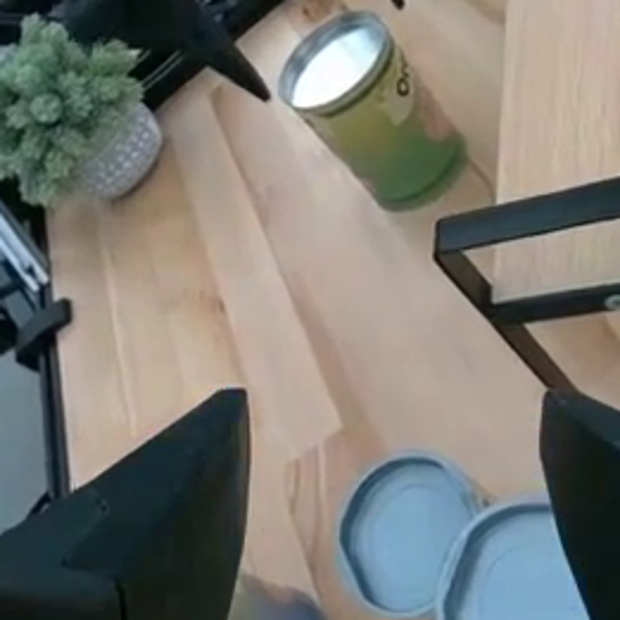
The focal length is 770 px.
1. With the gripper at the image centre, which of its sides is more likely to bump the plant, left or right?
Left
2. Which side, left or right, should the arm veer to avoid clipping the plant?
Right
